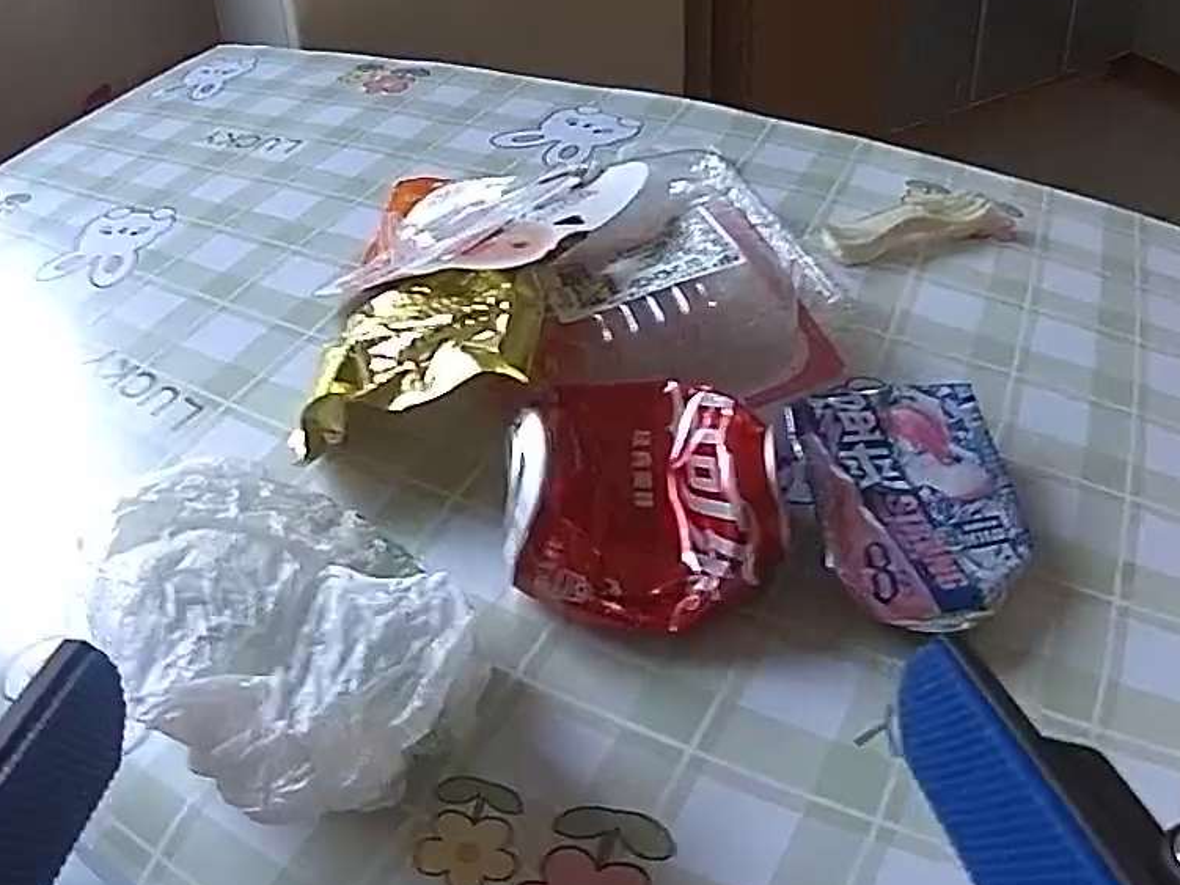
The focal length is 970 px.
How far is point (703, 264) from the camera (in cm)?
39.0
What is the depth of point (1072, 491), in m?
0.364
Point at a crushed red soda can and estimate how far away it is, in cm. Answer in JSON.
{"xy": [649, 513], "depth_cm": 34.5}
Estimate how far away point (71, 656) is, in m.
0.100
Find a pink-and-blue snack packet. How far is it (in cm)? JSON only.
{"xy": [916, 517], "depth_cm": 33.5}
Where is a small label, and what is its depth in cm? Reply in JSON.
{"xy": [693, 283], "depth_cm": 38.2}
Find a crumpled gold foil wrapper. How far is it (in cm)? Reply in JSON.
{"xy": [426, 352], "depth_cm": 37.3}
